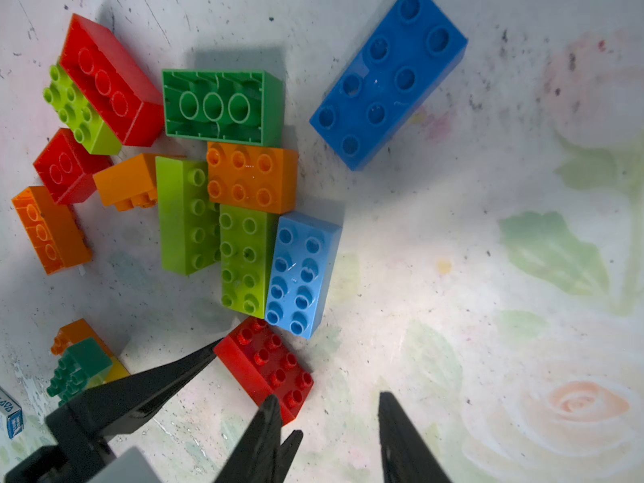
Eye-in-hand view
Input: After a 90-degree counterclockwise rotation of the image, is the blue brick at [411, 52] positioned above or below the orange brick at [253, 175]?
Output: Above.
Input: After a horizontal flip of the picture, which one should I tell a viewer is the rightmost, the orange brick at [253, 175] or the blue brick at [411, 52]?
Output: The orange brick.
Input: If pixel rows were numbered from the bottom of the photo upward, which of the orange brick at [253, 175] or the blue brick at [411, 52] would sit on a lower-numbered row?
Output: The orange brick.
